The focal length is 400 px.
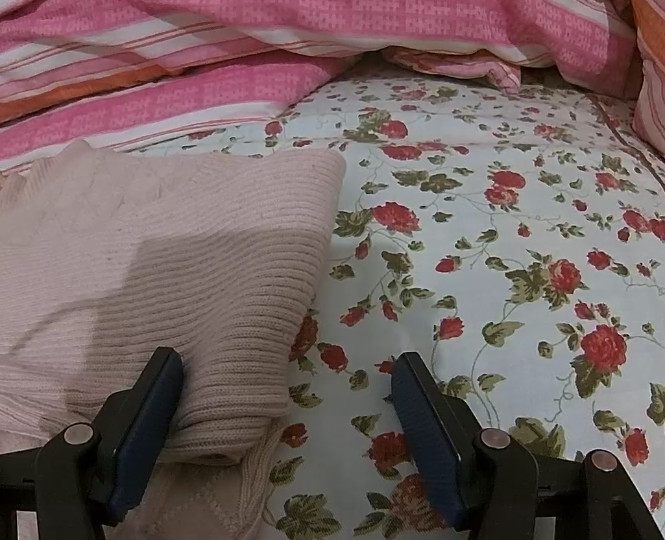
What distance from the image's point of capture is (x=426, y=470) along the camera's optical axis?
0.081 meters

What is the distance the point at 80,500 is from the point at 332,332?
96 millimetres

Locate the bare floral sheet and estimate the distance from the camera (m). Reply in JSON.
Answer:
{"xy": [572, 269], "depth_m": 0.148}

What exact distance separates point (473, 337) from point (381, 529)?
0.226 ft

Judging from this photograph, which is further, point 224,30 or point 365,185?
point 224,30

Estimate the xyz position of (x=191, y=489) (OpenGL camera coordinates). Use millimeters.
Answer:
(-35, -58, -89)

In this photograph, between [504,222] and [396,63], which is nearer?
[504,222]

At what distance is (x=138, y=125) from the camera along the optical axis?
0.265 m

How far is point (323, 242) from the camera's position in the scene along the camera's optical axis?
13.9cm

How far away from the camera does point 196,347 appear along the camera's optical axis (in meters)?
0.111

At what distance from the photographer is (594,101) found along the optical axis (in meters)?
0.300

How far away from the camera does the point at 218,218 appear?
15.2cm

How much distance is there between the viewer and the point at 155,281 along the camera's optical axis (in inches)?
5.22

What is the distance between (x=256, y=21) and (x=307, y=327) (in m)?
0.236

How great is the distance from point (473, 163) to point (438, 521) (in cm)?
18.5

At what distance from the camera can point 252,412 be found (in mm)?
96

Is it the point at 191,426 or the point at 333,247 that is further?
the point at 333,247

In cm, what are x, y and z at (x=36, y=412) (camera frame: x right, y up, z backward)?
(-9.3, -4.7, -9.6)
